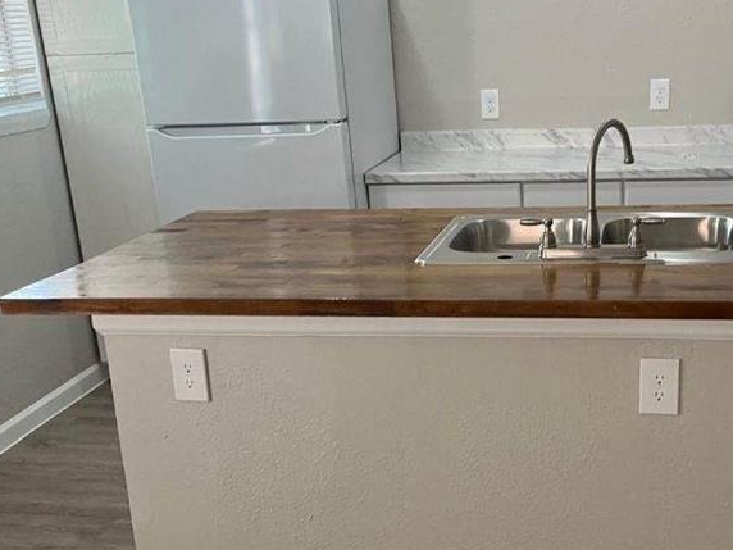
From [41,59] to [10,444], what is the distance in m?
1.41

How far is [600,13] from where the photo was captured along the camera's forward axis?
3734 millimetres

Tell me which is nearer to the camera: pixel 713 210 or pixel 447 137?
pixel 713 210

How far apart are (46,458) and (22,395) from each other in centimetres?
34

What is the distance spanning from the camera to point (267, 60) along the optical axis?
3.37m

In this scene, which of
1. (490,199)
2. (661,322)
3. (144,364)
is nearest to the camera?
(661,322)

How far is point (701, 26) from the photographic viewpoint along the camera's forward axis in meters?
3.65

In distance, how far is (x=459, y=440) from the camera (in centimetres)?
200

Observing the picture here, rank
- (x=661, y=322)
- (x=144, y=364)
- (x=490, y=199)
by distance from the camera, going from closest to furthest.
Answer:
(x=661, y=322) < (x=144, y=364) < (x=490, y=199)

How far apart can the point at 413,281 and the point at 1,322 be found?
210cm

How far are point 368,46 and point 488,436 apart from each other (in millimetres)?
2094

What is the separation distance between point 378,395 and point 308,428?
7.1 inches

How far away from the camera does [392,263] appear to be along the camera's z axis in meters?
2.10

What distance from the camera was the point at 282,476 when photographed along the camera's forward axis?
2.13 m

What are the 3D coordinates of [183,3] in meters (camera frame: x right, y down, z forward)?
(-0.61, -0.91, 3.41)

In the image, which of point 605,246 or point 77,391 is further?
point 77,391

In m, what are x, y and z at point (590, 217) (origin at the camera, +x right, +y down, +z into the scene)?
(0.48, -0.12, 2.04)

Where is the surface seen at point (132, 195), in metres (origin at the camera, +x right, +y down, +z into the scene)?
(-0.88, -0.30, 3.85)

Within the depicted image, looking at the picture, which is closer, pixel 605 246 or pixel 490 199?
pixel 605 246

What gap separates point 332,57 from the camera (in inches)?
131

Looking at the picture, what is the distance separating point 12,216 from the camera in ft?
11.8

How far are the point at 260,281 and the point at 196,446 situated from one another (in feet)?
1.37

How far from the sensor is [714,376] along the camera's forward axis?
1.81 m
